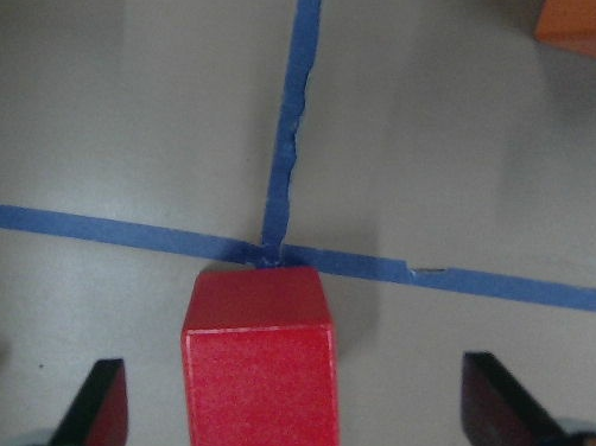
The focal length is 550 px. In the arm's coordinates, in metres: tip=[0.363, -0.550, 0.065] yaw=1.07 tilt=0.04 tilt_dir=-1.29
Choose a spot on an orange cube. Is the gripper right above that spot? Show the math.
Orange cube: pixel (583, 19)
Going straight down, the gripper lands at: (289, 348)
Gap right in the picture: about 0.094 m
Gap up in the picture: about 0.103 m
Picture right, in the arm's axes = (cos(yaw), sin(yaw)) = (cos(1.07), sin(1.07)) = (0.480, 0.877)
Picture up, in the arm's axes = (-sin(yaw), cos(yaw)) = (-0.877, 0.480)
Move = gap right * picture right + gap up * picture up = 0.094 * (0.480, 0.877) + 0.103 * (-0.877, 0.480) = (-0.045, 0.132) m
New position = tip + move = (0.363, -0.550) + (-0.045, 0.132) = (0.318, -0.418) m
Distance to move = sqrt((-0.045)^2 + 0.132^2) = 0.139 m
Lined up (within 0.02 m)? 0.139 >= 0.02, so no
